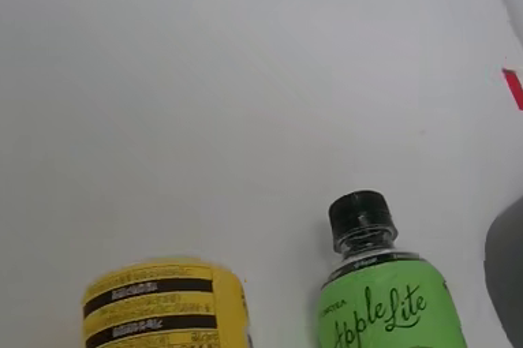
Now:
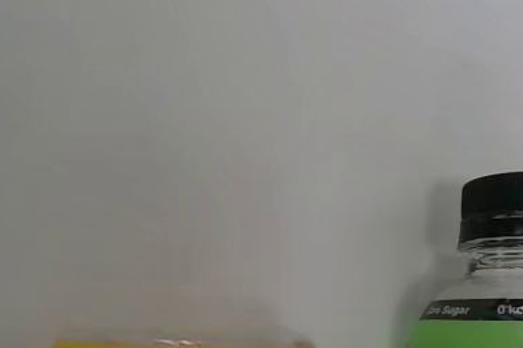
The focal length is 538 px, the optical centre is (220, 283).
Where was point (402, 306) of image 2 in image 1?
[311, 299]
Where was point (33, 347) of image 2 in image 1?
[65, 327]
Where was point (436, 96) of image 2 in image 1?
[308, 171]
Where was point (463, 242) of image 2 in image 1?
[336, 241]
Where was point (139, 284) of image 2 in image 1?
hidden
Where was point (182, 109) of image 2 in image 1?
[144, 186]
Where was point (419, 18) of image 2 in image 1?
[287, 129]
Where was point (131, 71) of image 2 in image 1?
[111, 167]
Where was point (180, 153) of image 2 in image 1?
[147, 211]
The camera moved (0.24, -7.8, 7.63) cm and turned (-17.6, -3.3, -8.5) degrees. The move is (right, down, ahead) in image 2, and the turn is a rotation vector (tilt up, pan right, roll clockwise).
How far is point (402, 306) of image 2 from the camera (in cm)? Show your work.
Same point in image 1: (311, 299)
Lens distortion: small
Corrected for the turn = (311, 299) rotated by (17.6, 3.3, 8.5) degrees = (356, 146)
Shift in y = 146 - 306 = -160 px
Pixels from centre = 146 - 283 = -137 px
Depth = (focal length * move down - pixels from centre * move ahead) / shift = (538 * (-7.8) - (-137) * 7.63) / (-160) = (-4196.4 - (-1045.31)) / (-160) = -3151.09 / (-160) = 19.7 cm
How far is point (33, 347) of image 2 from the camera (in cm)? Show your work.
Same point in image 1: (65, 327)
Lens distortion: small
Corrected for the turn = (65, 327) rotated by (17.6, 3.3, 8.5) degrees = (102, 139)
Shift in y = 139 - 347 = -208 px
Pixels from centre = 139 - 283 = -144 px
Depth = (focal length * move down - pixels from centre * move ahead) / shift = (538 * (-7.8) - (-144) * 7.63) / (-208) = (-4196.4 - (-1098.72)) / (-208) = -3097.68 / (-208) = 14.9 cm
